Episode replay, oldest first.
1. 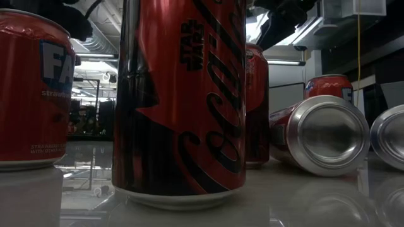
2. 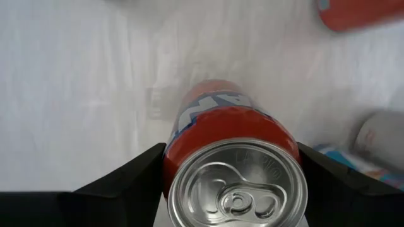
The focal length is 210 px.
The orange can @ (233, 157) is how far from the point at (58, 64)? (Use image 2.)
roughly 17.9 cm
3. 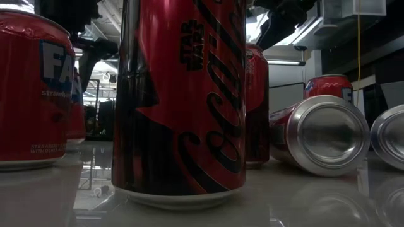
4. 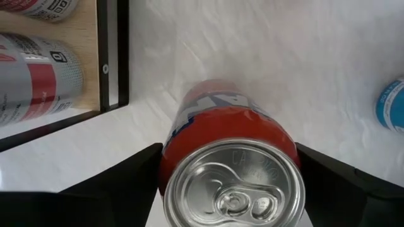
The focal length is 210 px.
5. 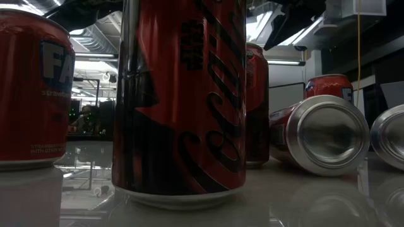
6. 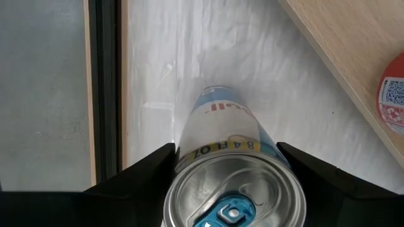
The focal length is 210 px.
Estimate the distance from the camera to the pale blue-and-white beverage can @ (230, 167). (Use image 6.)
Estimated at 7.1 cm.
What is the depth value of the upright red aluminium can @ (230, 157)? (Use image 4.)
About 7.6 cm.
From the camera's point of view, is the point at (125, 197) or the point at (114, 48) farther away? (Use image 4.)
Looks like the point at (114, 48).
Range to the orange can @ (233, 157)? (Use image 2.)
Roughly 7.6 cm.
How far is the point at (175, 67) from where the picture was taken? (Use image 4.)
Somewhere near 19.7 cm.
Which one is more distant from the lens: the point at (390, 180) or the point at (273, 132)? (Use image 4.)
The point at (390, 180), it's more distant.
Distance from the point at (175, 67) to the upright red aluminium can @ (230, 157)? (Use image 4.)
They're about 14.1 cm apart.
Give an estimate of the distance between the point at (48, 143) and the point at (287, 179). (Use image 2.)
That's roughly 21.0 cm.
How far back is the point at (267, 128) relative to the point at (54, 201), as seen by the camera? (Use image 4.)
Just about 3.9 cm.
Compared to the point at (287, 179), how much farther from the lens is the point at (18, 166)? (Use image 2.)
Approximately 11.5 cm.
